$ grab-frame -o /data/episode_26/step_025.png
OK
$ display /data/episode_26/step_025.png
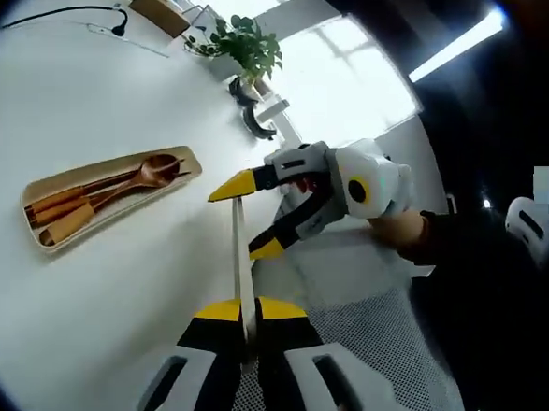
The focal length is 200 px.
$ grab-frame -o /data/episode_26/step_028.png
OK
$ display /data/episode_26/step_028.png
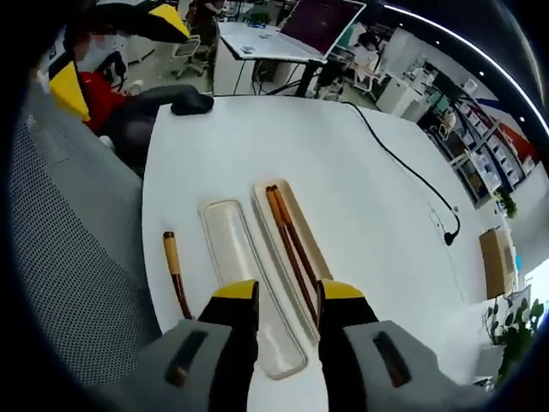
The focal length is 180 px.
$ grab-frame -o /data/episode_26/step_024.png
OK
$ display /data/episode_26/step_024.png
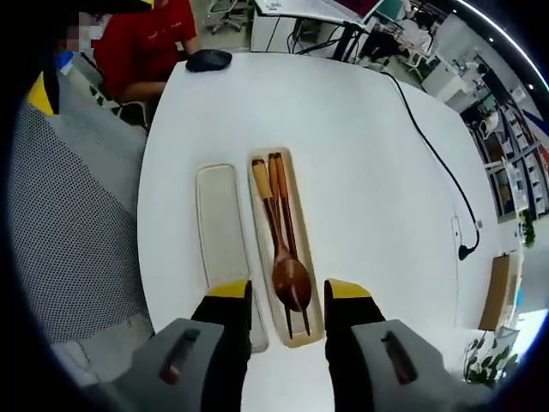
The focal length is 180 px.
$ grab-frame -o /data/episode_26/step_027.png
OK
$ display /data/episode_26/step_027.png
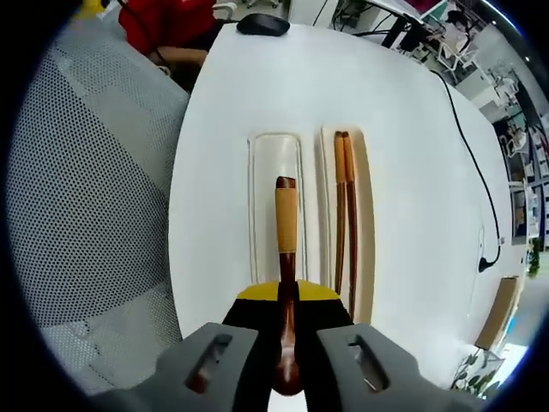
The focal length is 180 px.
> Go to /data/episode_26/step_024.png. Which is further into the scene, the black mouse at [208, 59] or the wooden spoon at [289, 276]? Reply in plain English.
The black mouse is deeper.
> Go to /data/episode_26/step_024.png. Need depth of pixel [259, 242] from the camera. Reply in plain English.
Around 20.4 centimeters.
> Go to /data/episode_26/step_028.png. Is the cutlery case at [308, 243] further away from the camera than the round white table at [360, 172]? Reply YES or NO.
NO
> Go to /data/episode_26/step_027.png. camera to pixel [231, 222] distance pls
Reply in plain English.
That's 17.7 centimeters.
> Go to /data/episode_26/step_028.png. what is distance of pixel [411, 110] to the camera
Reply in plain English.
Maybe 302.2 centimeters.
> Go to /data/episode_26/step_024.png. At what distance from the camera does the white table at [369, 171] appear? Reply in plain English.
I'd estimate 26.1 centimeters.
